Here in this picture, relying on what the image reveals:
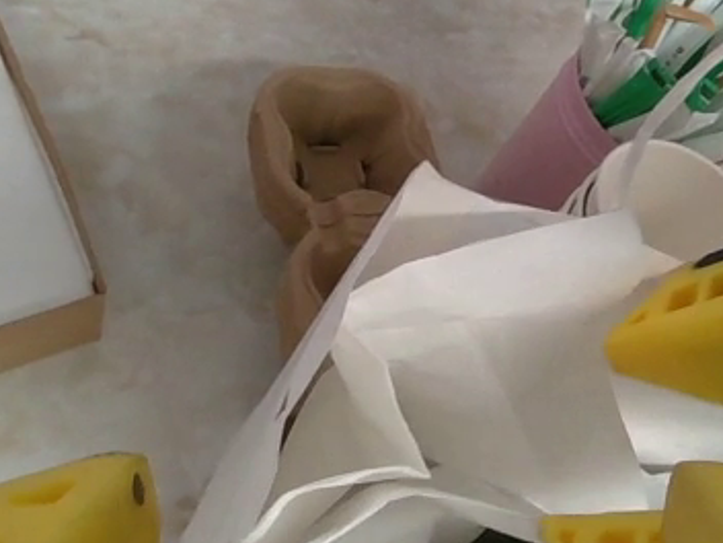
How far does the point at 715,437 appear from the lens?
25.3 cm

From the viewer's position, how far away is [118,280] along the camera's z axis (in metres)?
0.468

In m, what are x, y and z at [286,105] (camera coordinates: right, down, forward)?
(-0.044, -0.098, 0.476)

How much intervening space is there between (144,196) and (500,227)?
0.318m

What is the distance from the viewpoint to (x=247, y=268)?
495mm

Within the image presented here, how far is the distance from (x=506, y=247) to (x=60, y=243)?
0.894 feet

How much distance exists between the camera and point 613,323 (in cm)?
24.1

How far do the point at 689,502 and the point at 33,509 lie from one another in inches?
2.64

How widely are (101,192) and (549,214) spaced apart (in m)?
0.333

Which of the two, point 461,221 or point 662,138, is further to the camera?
point 662,138

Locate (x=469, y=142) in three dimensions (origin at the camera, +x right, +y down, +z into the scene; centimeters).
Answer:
(8.1, -9.6, 59.5)

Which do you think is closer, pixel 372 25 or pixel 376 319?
pixel 376 319

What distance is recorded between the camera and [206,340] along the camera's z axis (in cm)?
46.8

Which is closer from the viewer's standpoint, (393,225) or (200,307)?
(393,225)

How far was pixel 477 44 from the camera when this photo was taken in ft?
2.125

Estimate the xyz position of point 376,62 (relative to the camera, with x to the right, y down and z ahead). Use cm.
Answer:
(1.2, -15.9, 60.4)

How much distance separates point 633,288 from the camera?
9.37 inches

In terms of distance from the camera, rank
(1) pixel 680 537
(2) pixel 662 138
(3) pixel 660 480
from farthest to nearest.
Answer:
(2) pixel 662 138 > (3) pixel 660 480 > (1) pixel 680 537

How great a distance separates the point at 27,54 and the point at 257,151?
18.2 centimetres

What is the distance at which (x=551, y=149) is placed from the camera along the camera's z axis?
0.454 meters

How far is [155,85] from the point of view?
535 mm

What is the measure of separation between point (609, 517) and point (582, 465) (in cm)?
7.1

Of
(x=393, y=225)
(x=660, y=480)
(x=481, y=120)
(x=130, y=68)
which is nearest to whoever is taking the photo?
(x=393, y=225)
